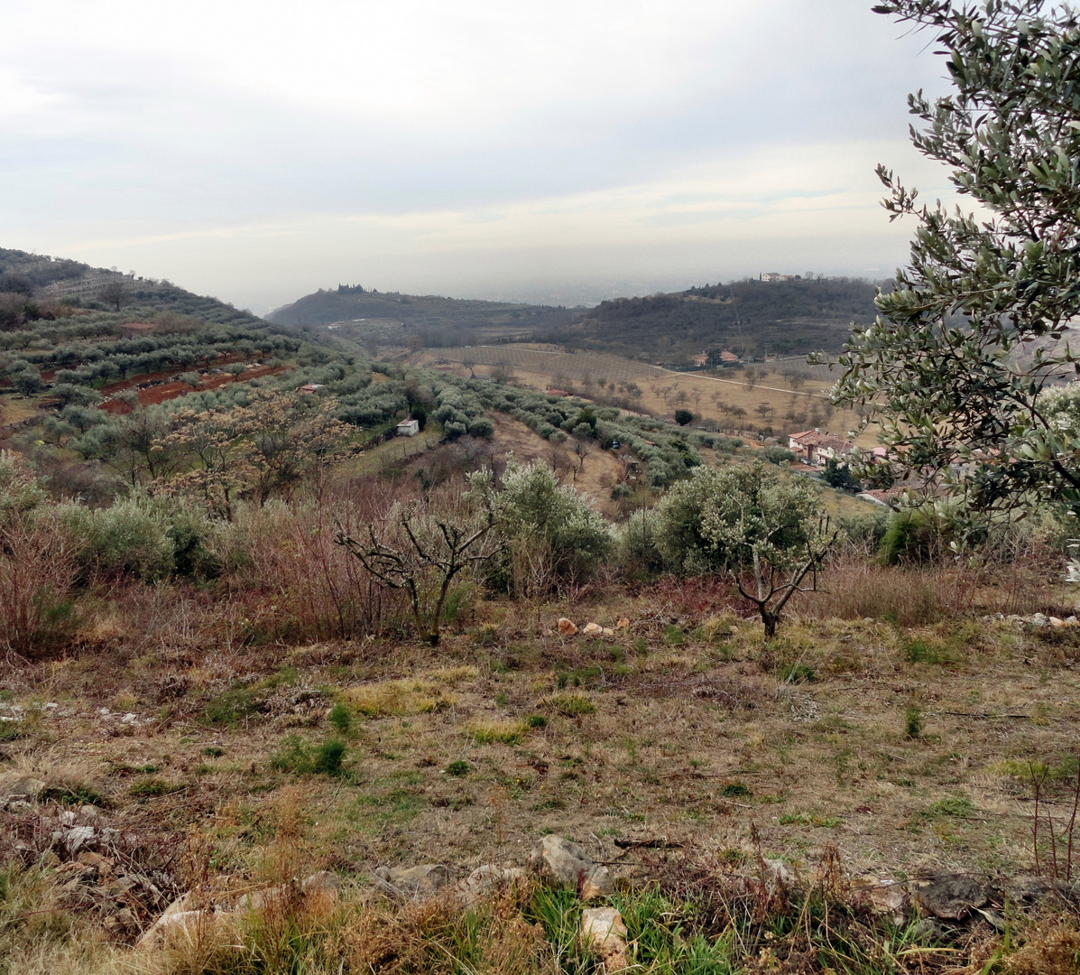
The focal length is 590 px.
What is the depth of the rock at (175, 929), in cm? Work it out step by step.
Edge pixels: (138, 941), (207, 912)
Physical size ~ 34.9 cm
Size in the image = sqrt((207 - 138)**2 + (941 - 912)**2) = 75 px
Depth = focal length * physical size / size in the image = 590 * 34.9 / 75 = 274.5 cm
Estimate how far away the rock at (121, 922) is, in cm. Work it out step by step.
Edge pixels: (103, 923), (138, 923)
Physical size ~ 18.3 cm
Size in the image = 138 - 103 = 35 px
Depth = focal length * physical size / size in the image = 590 * 18.3 / 35 = 308.5 cm
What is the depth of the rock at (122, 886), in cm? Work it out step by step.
Edge pixels: (106, 885), (135, 885)
Physical size ~ 16.3 cm
Size in the image = 135 - 106 = 29 px
Depth = focal length * physical size / size in the image = 590 * 16.3 / 29 = 331.6 cm
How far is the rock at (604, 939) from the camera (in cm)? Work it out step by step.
Edge pixels: (605, 906), (605, 971)
Physical size ~ 29.9 cm
Size in the image = 971 - 906 = 65 px
Depth = focal length * physical size / size in the image = 590 * 29.9 / 65 = 271.4 cm
